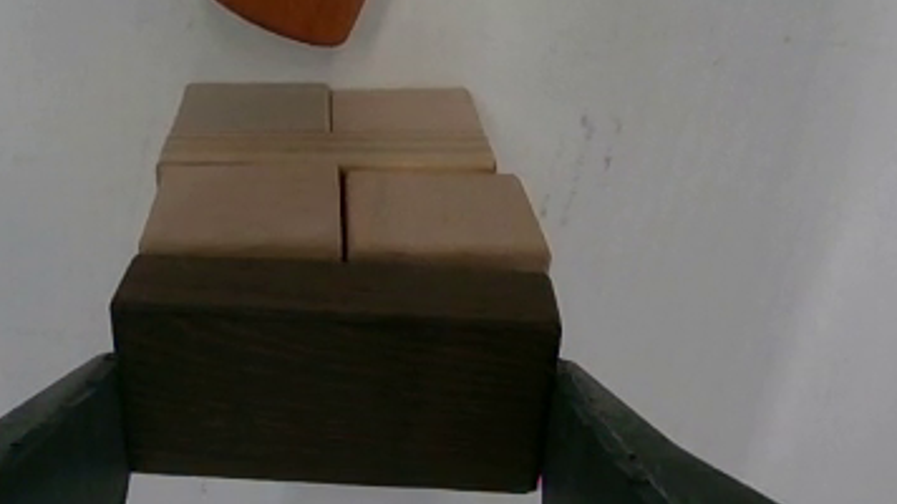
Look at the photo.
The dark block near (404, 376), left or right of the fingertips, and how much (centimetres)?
right by 1.0 cm
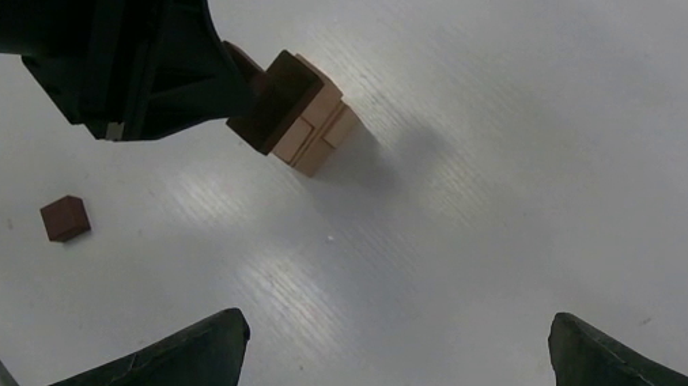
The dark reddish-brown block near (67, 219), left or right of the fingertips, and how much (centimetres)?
left by 28.3 cm
